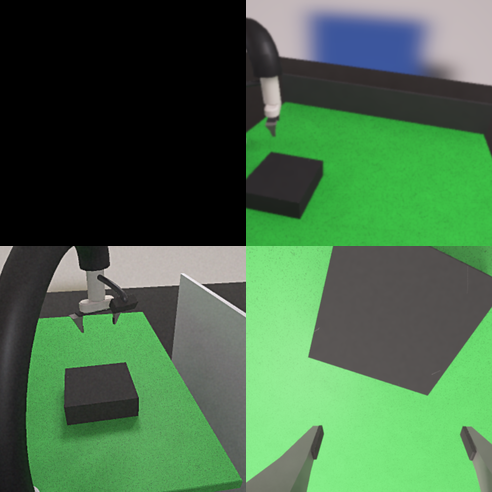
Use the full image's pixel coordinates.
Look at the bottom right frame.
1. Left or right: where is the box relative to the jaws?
Confirmed: right.
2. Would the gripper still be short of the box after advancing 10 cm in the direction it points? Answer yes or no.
Yes.
